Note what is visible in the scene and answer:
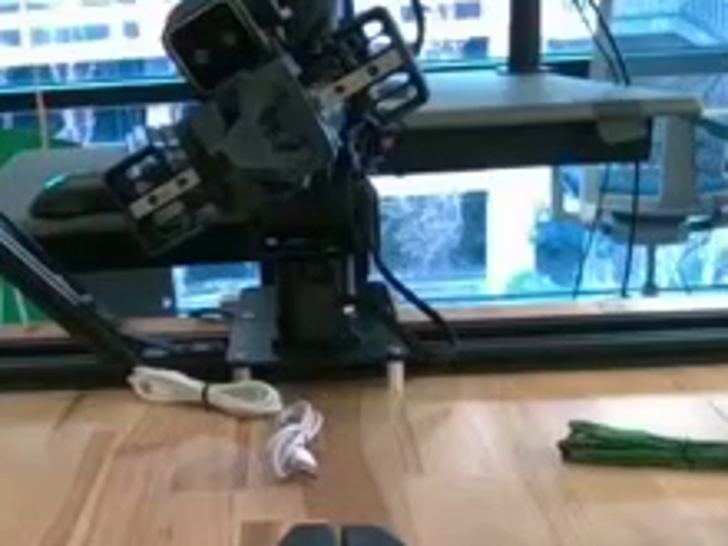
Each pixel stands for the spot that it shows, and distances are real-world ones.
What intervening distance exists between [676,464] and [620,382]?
0.142 meters

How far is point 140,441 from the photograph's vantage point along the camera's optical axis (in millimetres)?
654

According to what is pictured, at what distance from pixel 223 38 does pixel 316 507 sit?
261 millimetres

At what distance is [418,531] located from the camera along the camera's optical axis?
1.756ft

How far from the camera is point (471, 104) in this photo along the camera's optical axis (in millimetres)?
1148

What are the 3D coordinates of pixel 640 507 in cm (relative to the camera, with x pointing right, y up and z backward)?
(14.1, -12.2, -55.9)

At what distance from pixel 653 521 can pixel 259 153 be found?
0.887 feet

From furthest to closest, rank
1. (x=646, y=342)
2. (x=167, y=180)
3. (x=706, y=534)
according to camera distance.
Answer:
(x=646, y=342) → (x=167, y=180) → (x=706, y=534)

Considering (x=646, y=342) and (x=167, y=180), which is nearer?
(x=167, y=180)

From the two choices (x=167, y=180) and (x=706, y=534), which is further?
(x=167, y=180)

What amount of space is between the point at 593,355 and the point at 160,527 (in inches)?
14.40

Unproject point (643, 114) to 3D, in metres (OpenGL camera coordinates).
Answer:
(0.276, 0.156, -1.129)

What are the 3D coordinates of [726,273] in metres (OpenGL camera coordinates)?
(1.007, -0.009, -3.138)

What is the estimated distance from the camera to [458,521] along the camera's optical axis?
21.40 inches

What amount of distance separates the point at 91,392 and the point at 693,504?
0.409m

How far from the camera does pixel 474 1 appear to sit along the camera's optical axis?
127.00 inches

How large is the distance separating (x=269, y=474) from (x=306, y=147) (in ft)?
0.612

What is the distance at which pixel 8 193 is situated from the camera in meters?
1.171

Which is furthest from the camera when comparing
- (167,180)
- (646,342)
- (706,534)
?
(646,342)

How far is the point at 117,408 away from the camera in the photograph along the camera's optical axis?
0.715m

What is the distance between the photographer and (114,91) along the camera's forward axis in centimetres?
338.4

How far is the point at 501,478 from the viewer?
1.960ft
